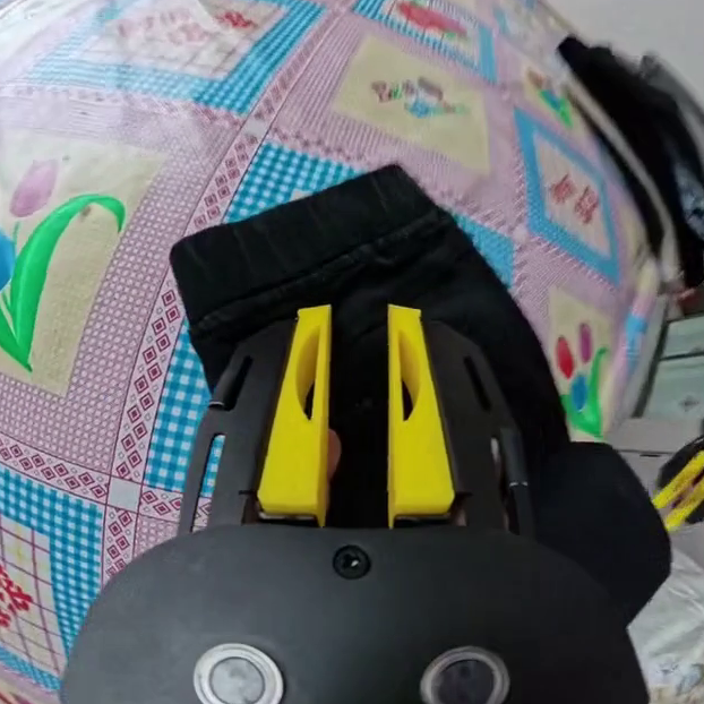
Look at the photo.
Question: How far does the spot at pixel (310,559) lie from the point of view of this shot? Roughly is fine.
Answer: 51 mm.

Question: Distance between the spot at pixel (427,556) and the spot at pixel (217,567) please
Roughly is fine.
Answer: Looks like 38 mm.

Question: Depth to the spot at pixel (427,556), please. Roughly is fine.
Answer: Looks like 50 mm.

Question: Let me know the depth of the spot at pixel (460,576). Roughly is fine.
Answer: About 47 mm from the camera.

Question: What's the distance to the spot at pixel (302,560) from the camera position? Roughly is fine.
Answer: 51 mm, roughly.

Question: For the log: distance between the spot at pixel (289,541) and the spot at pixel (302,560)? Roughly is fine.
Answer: It's about 5 mm.

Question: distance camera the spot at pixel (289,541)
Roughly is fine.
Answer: Roughly 53 mm.

